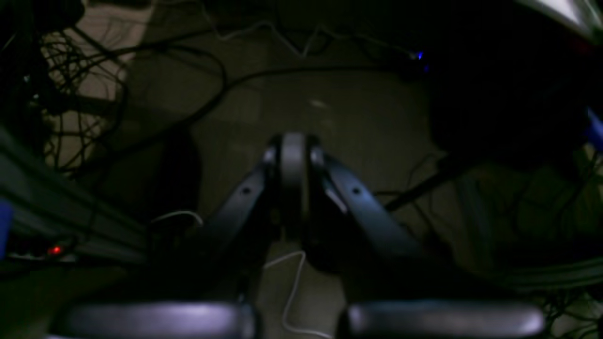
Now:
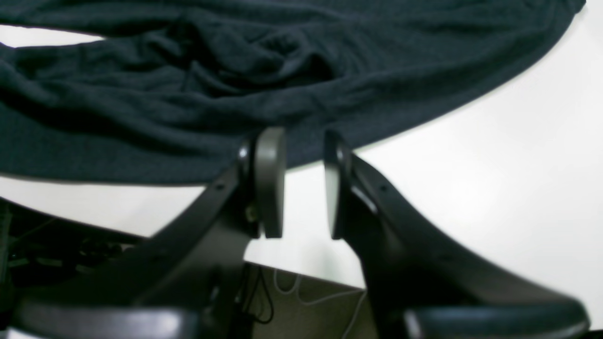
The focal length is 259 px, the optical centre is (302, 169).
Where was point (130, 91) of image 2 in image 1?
out of view
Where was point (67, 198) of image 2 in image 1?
out of view
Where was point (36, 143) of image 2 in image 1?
out of view
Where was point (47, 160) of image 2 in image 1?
out of view
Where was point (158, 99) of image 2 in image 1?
out of view
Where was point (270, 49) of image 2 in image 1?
out of view
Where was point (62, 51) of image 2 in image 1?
out of view
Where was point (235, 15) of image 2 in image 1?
out of view
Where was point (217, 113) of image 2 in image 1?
out of view
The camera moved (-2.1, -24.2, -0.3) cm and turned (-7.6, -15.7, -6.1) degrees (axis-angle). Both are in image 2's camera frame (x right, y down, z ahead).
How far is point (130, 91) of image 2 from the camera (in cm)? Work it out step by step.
Match in image 1: out of view, so can't triangulate
Estimated depth ≈ 16.8 cm
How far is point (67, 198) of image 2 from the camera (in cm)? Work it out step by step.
Match in image 1: out of view, so can't triangulate
Estimated depth ≈ 15.3 cm
